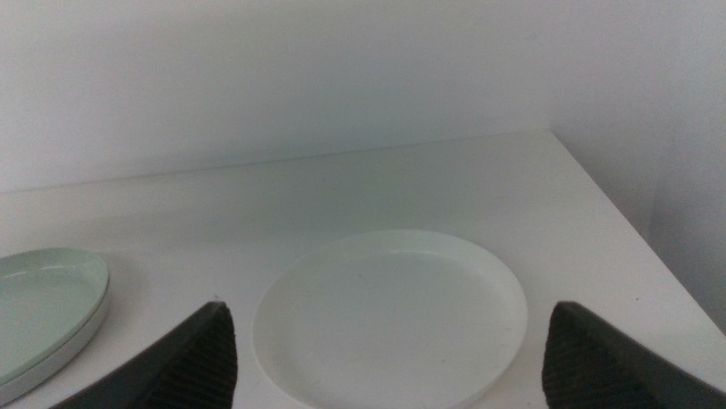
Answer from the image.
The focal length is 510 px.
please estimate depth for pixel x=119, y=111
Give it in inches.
Approximately 25 inches
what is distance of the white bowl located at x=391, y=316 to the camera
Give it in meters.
Approximately 0.37 meters
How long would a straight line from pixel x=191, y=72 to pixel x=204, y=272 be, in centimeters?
Approximately 27 centimeters
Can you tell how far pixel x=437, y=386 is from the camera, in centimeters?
Approximately 31 centimeters
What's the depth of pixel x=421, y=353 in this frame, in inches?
Approximately 13 inches
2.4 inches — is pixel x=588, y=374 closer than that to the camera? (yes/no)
No
